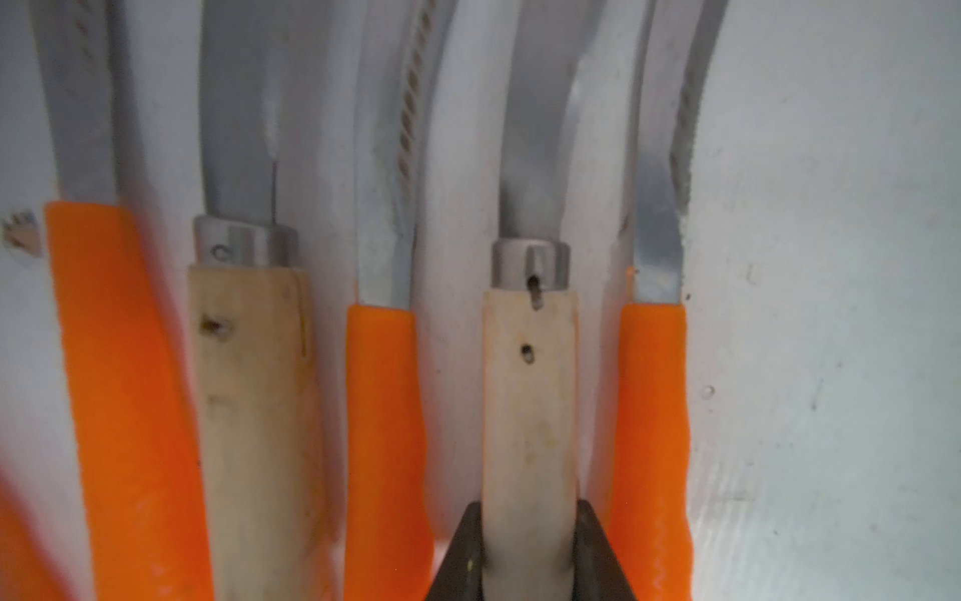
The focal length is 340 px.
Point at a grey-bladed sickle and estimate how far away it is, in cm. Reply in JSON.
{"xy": [405, 28], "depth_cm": 7.0}
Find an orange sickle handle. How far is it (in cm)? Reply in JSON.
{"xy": [128, 403], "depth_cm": 7.6}
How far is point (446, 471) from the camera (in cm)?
9.1
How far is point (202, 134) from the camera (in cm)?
6.9
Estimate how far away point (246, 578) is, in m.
0.072
